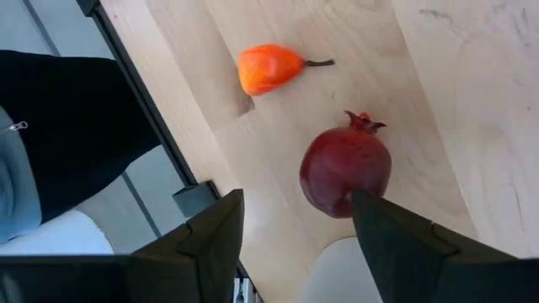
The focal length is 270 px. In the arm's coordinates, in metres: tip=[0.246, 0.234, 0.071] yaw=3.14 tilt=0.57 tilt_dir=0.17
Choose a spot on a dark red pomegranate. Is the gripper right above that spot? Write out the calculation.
Dark red pomegranate: at (345, 169)
Going straight down, the gripper lands at: (319, 175)
Offset right in the picture ≈ 0.011 m
Offset up in the picture ≈ 0.005 m
Picture right, in the arm's axes = (cos(yaw), sin(yaw)) = (cos(3.14), sin(3.14)) = (-1.000, 0.002)
Picture up, in the arm's axes = (-sin(yaw), cos(yaw)) = (-0.002, -1.000)
Move = offset right × picture right + offset up × picture up = 0.011 × (-1.000, 0.002) + 0.005 × (-0.002, -1.000) = (-0.011, -0.005) m
Target = tip + move = (0.246, 0.234) + (-0.011, -0.005) = (0.235, 0.229) m
Distance to move = √((-0.011)² + (-0.005)²) = 0.012 m
Lined up (within 0.02 m)? 0.012 < 0.02, so yes
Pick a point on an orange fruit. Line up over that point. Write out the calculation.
Orange fruit: at (263, 68)
Going straight down, the gripper lands at: (319, 175)
Offset right in the picture ≈ -0.040 m
Offset up in the picture ≈ 0.043 m
Picture right, in the arm's axes = (cos(yaw), sin(yaw)) = (cos(3.14), sin(3.14)) = (-1.000, 0.002)
Picture up, in the arm's axes = (-sin(yaw), cos(yaw)) = (-0.002, -1.000)
Move = offset right × picture right + offset up × picture up = -0.040 × (-1.000, 0.002) + 0.043 × (-0.002, -1.000) = (0.040, -0.043) m
Target = tip + move = (0.246, 0.234) + (0.040, -0.043) = (0.286, 0.191) m
Distance to move = √(0.040² + (-0.043)²) = 0.059 m
Lined up before the move (within 0.02 m)? 0.059 ≥ 0.02, so no
